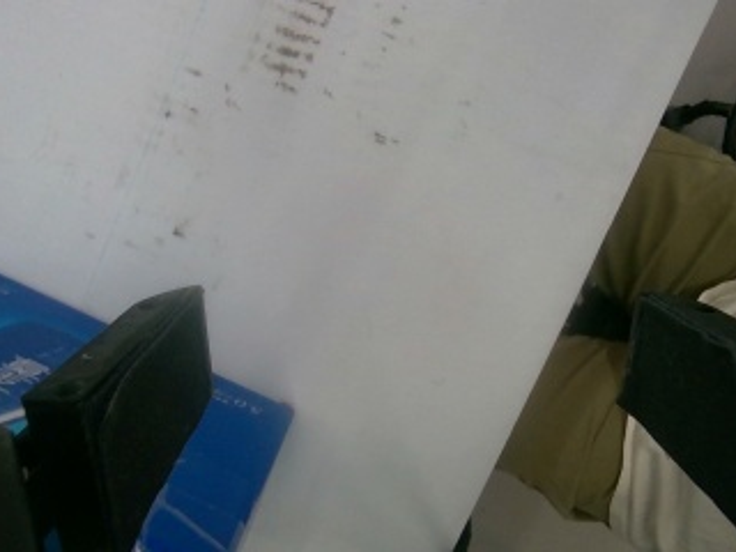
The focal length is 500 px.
The spot at (431,185) is at a depth of 33 cm.
The spot at (539,35) is at a depth of 32 cm.
Taking depth into account, the spot at (288,408) and the spot at (109,109) are 23 cm apart.
The camera's distance to the spot at (272,357) comes out to 33 cm.
Taking depth into account, the spot at (539,35) and the spot at (426,401) are 25 cm apart.
Straight-line distance, the spot at (695,31) to the spot at (431,185): 20 cm.
From the viewpoint of this photo, the spot at (426,401) is 34 cm away.
